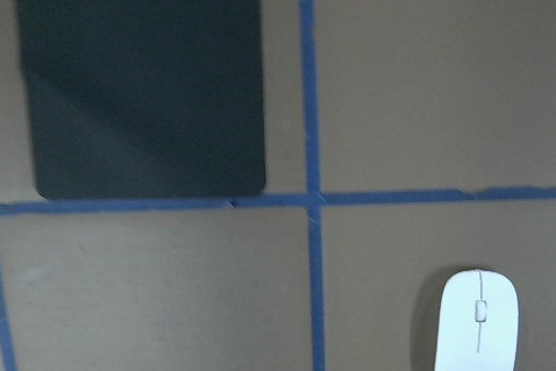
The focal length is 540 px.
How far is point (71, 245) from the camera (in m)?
0.397
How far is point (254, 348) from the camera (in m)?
0.417
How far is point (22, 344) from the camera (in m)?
0.414
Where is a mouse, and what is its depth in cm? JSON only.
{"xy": [477, 322], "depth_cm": 39.3}
